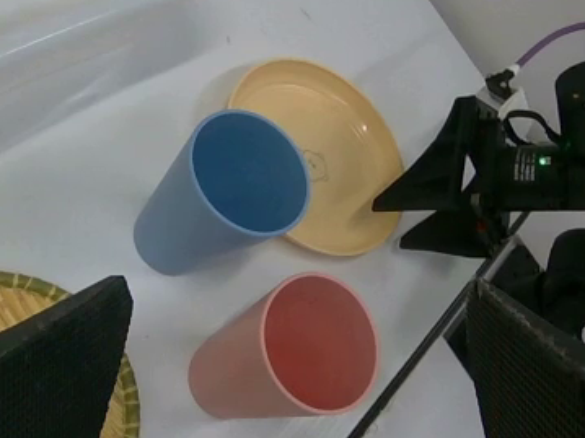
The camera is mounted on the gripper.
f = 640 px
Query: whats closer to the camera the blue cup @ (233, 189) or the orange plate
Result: the blue cup
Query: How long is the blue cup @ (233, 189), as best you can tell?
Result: 128 millimeters
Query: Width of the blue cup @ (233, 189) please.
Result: 76 millimeters
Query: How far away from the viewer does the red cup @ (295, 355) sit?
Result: 455 millimeters
